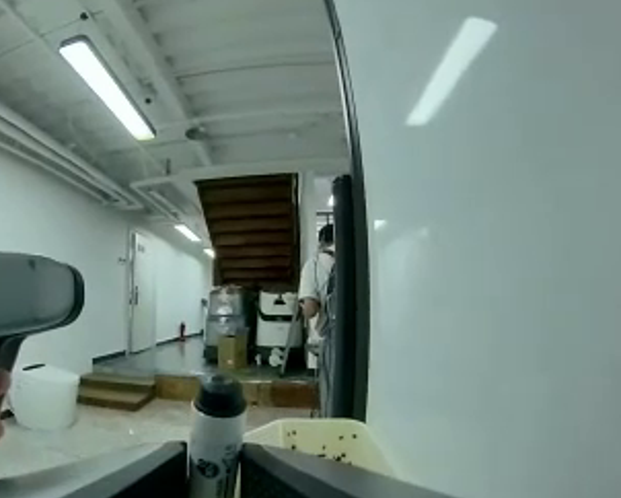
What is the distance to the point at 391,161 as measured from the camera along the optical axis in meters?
0.163

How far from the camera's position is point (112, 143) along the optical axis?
2613mm

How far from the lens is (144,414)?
2224mm

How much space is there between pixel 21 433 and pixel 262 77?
10.748ft

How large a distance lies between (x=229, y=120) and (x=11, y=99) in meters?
1.852

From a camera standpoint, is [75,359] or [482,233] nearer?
[482,233]

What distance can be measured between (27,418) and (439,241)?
111.69 inches

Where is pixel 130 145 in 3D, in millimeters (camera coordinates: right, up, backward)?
(-1704, 1097, -2712)

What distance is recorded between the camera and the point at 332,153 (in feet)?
11.092

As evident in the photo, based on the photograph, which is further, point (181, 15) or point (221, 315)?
point (221, 315)

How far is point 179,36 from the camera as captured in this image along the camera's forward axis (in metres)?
1.710

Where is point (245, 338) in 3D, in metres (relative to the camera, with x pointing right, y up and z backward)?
(-0.707, -1.005, -3.351)

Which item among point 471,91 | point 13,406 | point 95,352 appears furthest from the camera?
point 95,352

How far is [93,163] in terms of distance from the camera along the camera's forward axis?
106.03 inches

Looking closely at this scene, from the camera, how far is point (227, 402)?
9.0 cm

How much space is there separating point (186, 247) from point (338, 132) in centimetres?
226.8

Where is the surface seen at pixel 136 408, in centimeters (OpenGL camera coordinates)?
(-154.0, -144.9, -227.9)

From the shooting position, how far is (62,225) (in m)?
2.450

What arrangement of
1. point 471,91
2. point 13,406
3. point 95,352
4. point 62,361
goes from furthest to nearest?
point 95,352 > point 62,361 > point 13,406 > point 471,91

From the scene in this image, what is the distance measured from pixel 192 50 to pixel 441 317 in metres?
2.344

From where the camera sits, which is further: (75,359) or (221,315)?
(221,315)

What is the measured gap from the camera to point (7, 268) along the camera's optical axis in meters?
0.069

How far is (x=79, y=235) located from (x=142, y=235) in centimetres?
88.1
